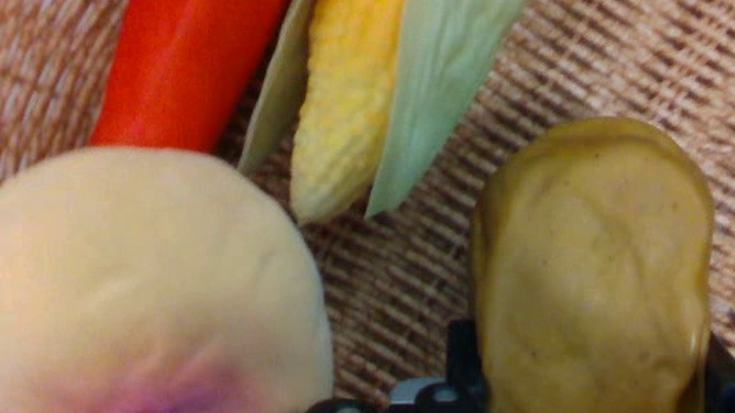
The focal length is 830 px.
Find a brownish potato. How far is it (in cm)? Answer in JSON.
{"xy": [596, 299], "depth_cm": 16.9}
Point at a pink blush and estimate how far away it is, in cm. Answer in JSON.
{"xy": [146, 348], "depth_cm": 14.6}
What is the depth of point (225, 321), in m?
0.152
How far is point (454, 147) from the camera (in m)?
0.231
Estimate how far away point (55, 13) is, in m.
0.223
